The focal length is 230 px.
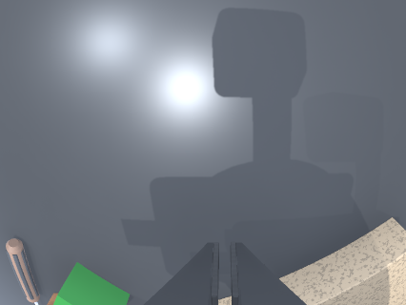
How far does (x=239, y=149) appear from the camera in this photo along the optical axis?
0.096 metres

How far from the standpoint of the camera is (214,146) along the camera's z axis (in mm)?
96

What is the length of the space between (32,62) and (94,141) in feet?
0.181

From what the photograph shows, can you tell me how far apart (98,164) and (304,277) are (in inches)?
5.08

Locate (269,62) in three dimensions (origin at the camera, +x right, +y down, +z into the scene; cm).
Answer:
(2.6, -3.6, 8.4)

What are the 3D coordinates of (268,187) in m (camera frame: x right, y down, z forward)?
(0.030, 0.016, 0.101)

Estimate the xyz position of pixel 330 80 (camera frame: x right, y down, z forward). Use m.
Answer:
(0.054, -0.032, 0.084)

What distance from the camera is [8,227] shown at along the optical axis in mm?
125

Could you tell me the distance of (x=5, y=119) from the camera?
9.8 centimetres

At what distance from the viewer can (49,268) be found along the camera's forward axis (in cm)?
13.5

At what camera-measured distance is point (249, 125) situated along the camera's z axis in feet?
0.304

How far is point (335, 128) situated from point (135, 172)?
9.4cm

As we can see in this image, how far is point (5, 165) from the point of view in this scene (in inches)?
4.23

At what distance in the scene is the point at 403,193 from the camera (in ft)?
0.323

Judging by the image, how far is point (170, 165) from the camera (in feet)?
0.329
